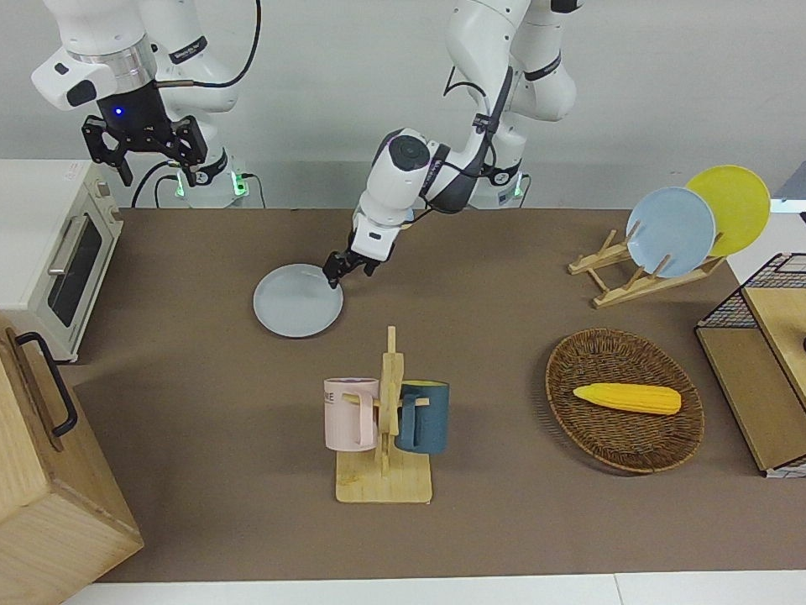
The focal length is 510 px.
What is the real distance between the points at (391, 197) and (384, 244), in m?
0.090
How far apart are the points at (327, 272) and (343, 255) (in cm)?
5.2
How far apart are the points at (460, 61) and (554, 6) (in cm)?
19.8
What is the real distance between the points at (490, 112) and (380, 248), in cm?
29.2
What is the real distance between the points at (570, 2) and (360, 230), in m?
0.512
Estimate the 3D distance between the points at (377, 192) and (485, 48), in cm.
28.4
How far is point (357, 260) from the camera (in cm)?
100.3
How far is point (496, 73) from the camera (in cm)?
83.9
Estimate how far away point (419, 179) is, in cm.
82.6
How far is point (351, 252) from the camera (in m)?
0.978
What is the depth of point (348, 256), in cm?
98.8
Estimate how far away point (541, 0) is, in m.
0.879
